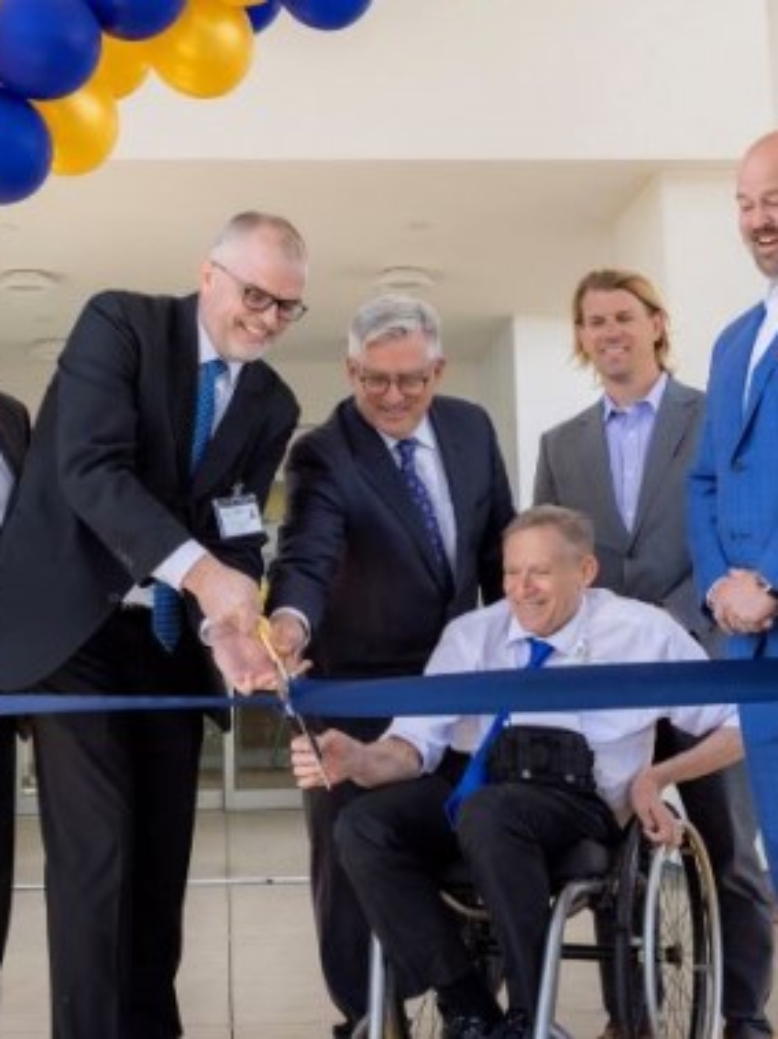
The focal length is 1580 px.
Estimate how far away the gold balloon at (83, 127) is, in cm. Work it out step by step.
Edge pixels: (84, 88), (84, 175)
Real size: about 19.7 cm
Size in the image = 175 - 88 = 87 px
Depth = focal length * real size / size in the image = 1580 * 19.7 / 87 = 357.8 cm
